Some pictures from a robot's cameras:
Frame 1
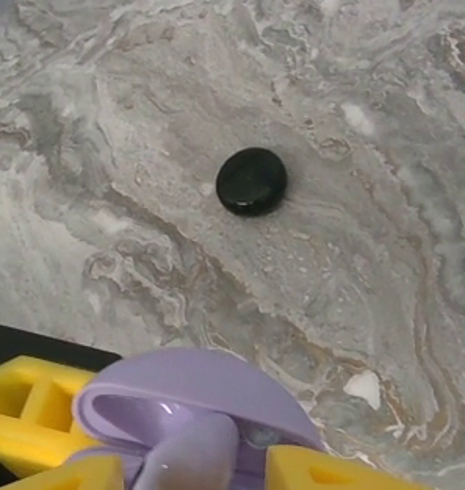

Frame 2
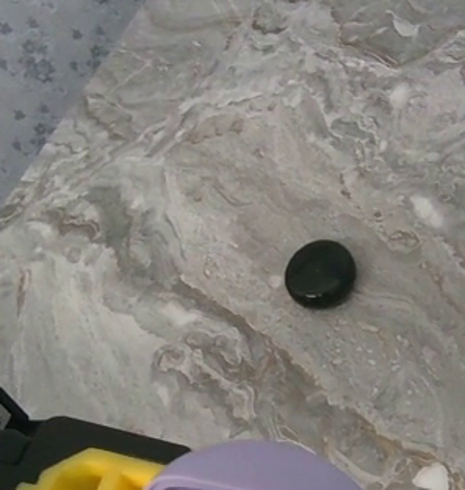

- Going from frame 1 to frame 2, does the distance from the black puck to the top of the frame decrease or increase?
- Increase.
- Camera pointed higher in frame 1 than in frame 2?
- No.
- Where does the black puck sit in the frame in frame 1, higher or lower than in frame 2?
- Higher.
